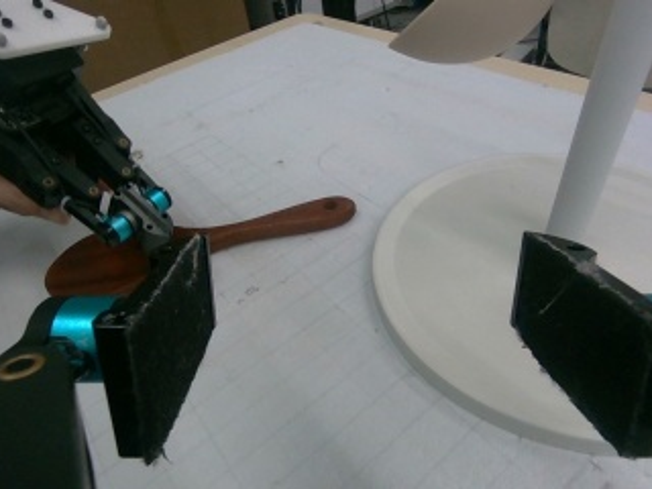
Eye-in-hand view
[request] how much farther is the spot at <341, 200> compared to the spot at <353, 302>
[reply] The spot at <341, 200> sits 5.2 centimeters further back.
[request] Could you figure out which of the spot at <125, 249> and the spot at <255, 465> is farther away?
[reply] The spot at <125, 249> is the more distant one.
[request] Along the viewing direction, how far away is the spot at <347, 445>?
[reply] Close to 20.1 centimeters.
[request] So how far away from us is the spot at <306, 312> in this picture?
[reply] I'd say 26.0 centimeters.
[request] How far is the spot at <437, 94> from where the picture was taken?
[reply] Looks like 43.6 centimeters.
